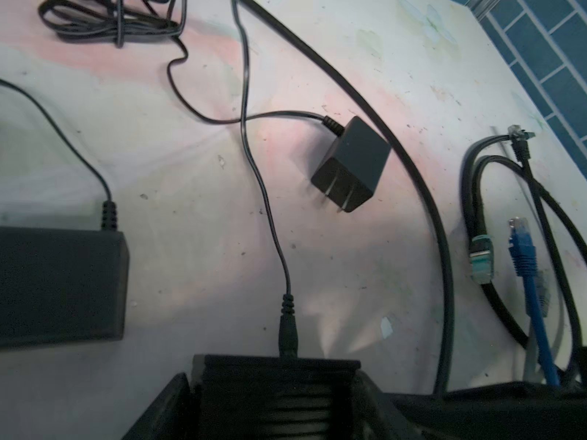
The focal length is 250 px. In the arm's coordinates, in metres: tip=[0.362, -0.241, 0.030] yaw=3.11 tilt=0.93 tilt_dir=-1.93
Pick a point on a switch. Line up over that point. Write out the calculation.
Switch: at (280, 400)
Going straight down, the gripper lands at: (265, 383)
Gap right in the image ≈ 0.002 m
Gap up in the image ≈ -0.004 m
Image right, in the arm's axes = (cos(yaw), sin(yaw)) = (cos(3.11), sin(3.11)) = (-1.000, 0.032)
Image up, in the arm's axes = (-sin(yaw), cos(yaw)) = (-0.032, -1.000)
Move = gap right · image right + gap up · image up = 0.002 · (-1.000, 0.032) + (-0.004) · (-0.032, -1.000) = (-0.002, 0.004) m
Target = tip + move = (0.362, -0.241) + (-0.002, 0.004) = (0.360, -0.237) m
Length of the move = √((-0.002)² + 0.004²) = 0.004 m
Lined up before the move (within 0.02 m)? 0.004 < 0.02, so yes
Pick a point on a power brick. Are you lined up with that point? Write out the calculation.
Power brick: at (21, 285)
Going straight down, the gripper lands at: (265, 383)
Gap right in the image ≈ -0.080 m
Gap up in the image ≈ 0.027 m
Image right, in the arm's axes = (cos(yaw), sin(yaw)) = (cos(3.11), sin(3.11)) = (-1.000, 0.032)
Image up, in the arm's axes = (-sin(yaw), cos(yaw)) = (-0.032, -1.000)
Move = gap right · image right + gap up · image up = -0.080 · (-1.000, 0.032) + 0.027 · (-0.032, -1.000) = (0.079, -0.030) m
Target = tip + move = (0.362, -0.241) + (0.079, -0.030) = (0.441, -0.271) m
Length of the move = √(0.079² + (-0.030)²) = 0.085 m
Lined up (within 0.02 m)? 0.085 ≥ 0.02, so no
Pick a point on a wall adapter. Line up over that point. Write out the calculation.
Wall adapter: at (352, 163)
Going straight down, the gripper lands at: (265, 383)
Gap right in the image ≈ 0.055 m
Gap up in the image ≈ 0.107 m
Image right, in the arm's axes = (cos(yaw), sin(yaw)) = (cos(3.11), sin(3.11)) = (-1.000, 0.032)
Image up, in the arm's axes = (-sin(yaw), cos(yaw)) = (-0.032, -1.000)
Move = gap right · image right + gap up · image up = 0.055 · (-1.000, 0.032) + 0.107 · (-0.032, -1.000) = (-0.058, -0.105) m
Target = tip + move = (0.362, -0.241) + (-0.058, -0.105) = (0.304, -0.346) m
Length of the move = √((-0.058)² + (-0.105)²) = 0.120 m
Lined up before the move (within 0.02 m)? 0.120 ≥ 0.02, so no
